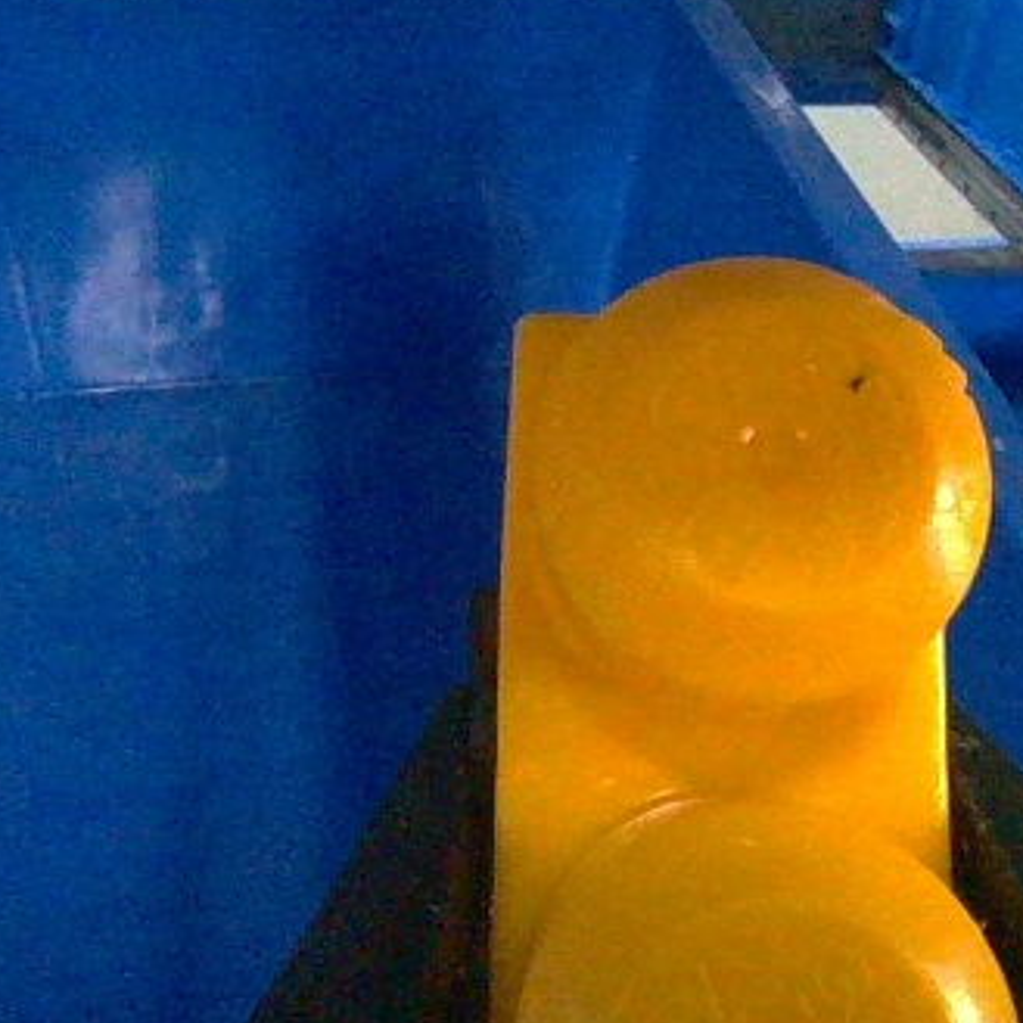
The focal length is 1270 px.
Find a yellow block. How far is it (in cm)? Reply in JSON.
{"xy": [750, 517], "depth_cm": 6.8}
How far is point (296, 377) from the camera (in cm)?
51.6
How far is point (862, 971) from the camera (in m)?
0.06
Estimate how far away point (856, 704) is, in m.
0.08
